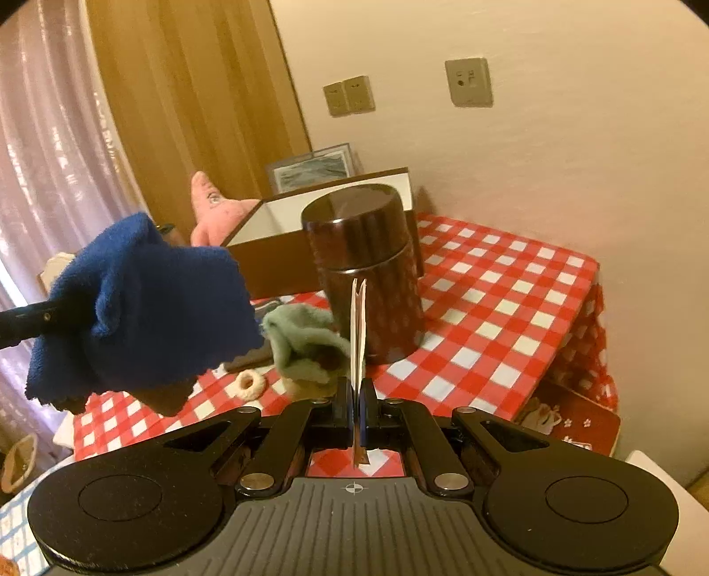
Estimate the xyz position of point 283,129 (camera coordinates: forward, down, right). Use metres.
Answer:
(0.832, -0.498, -0.184)

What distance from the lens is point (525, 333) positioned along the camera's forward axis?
1.219ft

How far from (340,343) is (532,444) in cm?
31.2

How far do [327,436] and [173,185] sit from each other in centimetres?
82.2

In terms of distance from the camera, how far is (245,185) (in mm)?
830

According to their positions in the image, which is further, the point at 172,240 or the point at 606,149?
the point at 172,240

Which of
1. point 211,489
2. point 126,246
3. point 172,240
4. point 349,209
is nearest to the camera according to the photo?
point 211,489

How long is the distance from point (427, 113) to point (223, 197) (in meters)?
0.516

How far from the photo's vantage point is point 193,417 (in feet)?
1.327

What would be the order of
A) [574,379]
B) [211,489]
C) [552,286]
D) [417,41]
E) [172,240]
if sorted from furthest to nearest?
1. [172,240]
2. [574,379]
3. [417,41]
4. [552,286]
5. [211,489]

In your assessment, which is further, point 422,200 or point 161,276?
point 422,200

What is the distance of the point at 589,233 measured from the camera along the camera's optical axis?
434 mm

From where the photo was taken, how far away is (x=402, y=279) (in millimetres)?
346

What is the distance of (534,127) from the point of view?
413 millimetres

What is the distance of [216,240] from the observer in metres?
0.695

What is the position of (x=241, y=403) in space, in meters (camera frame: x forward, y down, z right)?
(0.407, 0.129, -0.142)

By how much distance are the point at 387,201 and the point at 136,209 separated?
145.7 centimetres

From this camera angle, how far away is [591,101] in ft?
1.016

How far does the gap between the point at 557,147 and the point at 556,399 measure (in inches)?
17.51

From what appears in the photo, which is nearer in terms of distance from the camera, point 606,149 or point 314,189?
point 606,149

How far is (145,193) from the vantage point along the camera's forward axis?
664 millimetres

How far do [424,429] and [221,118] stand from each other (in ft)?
2.912

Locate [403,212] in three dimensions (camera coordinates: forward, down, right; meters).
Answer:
(0.328, -0.095, 0.055)
